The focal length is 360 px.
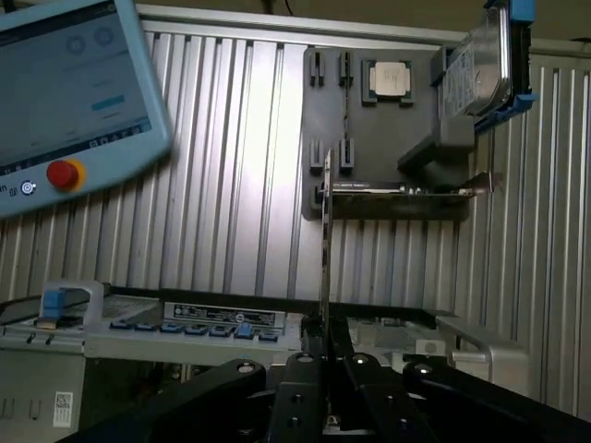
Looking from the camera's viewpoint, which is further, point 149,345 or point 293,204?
point 293,204

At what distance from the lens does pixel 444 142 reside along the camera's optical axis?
12.23 inches

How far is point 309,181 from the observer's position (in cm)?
44.4

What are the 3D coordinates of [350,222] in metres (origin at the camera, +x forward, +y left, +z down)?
(0.448, -0.068, -0.003)

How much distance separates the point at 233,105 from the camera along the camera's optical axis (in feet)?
1.50

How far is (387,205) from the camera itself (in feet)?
1.36

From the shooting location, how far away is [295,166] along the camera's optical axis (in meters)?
0.45

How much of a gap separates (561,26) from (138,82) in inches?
22.58

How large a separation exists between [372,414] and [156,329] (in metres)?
0.27

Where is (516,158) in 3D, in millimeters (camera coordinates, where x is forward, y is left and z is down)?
(458, -282, -86)

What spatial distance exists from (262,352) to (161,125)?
0.28 metres

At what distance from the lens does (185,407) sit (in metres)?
0.08

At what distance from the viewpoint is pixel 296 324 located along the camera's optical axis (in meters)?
0.38

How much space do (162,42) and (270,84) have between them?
0.482 ft

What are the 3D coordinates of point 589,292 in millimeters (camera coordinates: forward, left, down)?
(448, -367, 83)

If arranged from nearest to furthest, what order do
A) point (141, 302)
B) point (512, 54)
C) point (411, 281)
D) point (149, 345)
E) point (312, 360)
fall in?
point (312, 360), point (149, 345), point (512, 54), point (141, 302), point (411, 281)

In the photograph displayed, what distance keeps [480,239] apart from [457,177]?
8.2cm

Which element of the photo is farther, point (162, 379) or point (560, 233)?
point (560, 233)

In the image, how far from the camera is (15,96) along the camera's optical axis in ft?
1.39

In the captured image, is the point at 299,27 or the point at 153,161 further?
the point at 299,27

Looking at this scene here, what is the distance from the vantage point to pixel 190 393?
8.8cm

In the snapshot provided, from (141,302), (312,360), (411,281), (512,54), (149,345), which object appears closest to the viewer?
(312,360)

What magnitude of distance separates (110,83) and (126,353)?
31.3cm
